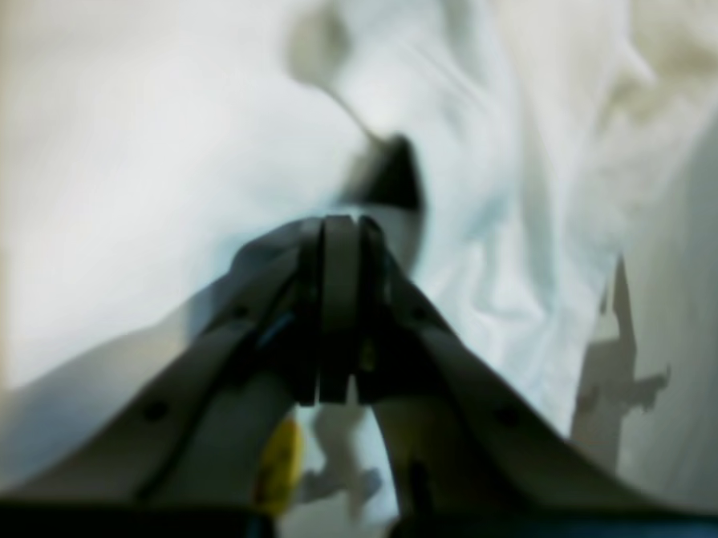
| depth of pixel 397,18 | 14 centimetres |
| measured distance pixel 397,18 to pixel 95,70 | 9 centimetres |
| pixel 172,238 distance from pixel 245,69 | 5 centimetres |
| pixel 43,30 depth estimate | 11 centimetres |
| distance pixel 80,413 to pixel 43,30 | 10 centimetres |
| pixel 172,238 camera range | 12 centimetres |
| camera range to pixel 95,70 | 11 centimetres |
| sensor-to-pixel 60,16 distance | 11 centimetres |
